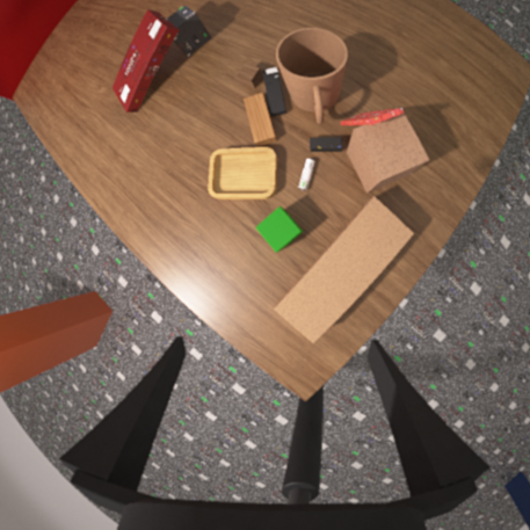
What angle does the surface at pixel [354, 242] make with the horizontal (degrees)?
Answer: 0
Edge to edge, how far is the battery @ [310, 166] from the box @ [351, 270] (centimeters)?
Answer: 8.4
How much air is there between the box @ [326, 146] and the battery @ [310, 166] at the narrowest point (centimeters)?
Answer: 1.6
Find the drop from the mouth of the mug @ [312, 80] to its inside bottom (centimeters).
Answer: 11.5
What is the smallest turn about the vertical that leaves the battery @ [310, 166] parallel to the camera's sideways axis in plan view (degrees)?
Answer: 74
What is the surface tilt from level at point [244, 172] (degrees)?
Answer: 0
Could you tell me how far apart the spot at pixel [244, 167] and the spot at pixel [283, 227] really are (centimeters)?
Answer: 13.3
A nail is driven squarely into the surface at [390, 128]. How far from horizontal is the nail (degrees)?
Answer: 90
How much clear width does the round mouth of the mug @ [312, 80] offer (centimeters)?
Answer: 9.3
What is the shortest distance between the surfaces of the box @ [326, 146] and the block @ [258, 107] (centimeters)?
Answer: 5.6
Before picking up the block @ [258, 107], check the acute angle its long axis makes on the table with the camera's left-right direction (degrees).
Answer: 76
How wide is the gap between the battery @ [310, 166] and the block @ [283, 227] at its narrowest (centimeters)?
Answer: 4.1
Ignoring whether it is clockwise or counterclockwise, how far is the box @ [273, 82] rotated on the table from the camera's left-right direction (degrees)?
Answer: 81
